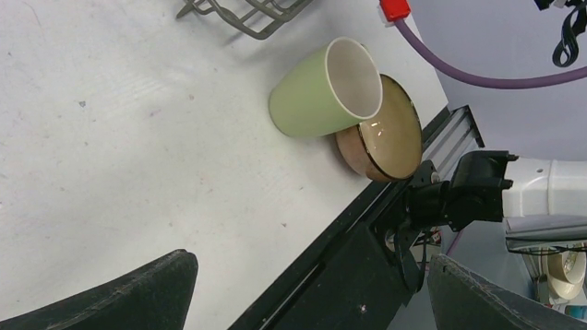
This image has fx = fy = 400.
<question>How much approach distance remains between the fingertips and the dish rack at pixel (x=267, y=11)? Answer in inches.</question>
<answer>Still 10.4 in.</answer>
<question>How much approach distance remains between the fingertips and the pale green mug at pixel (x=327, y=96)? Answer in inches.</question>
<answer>Still 9.2 in.</answer>
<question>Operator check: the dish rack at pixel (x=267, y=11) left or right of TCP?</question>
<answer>Looks like left.</answer>
